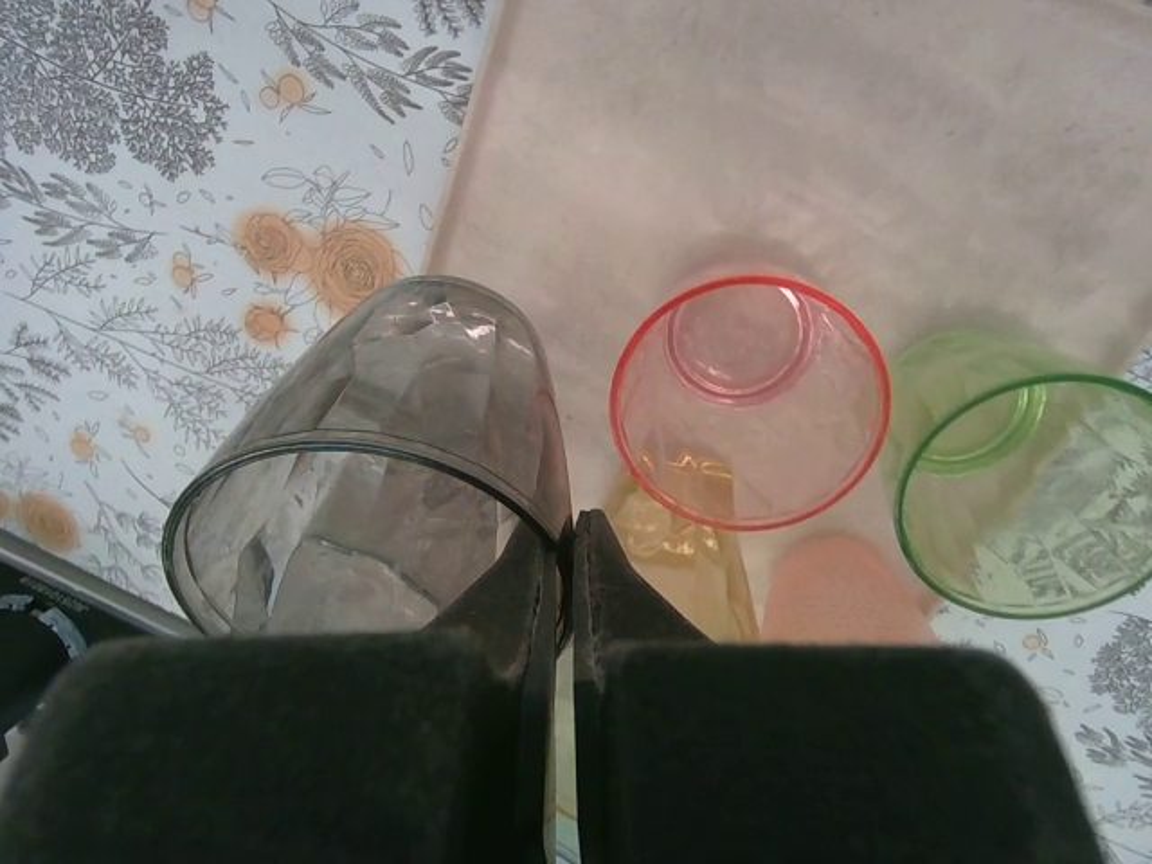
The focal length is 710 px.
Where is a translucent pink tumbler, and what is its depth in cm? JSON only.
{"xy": [749, 405], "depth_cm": 30.8}
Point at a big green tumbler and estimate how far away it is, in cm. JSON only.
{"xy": [1017, 454], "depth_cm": 29.4}
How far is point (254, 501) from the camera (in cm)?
14.7
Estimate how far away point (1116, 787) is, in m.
0.356
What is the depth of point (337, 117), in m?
0.294
